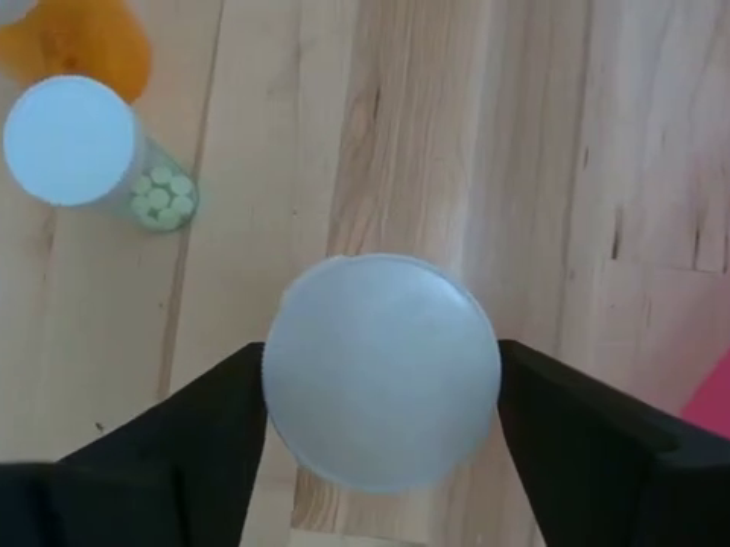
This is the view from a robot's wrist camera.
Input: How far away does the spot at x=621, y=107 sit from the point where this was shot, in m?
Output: The depth is 0.178 metres.
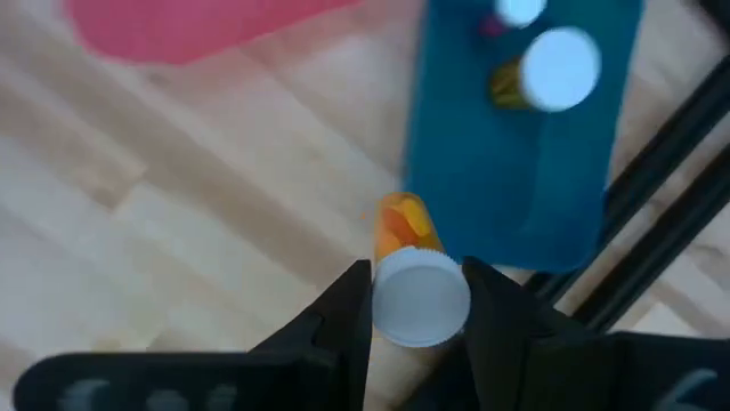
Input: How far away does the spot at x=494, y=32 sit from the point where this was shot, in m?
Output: The depth is 0.261 metres.
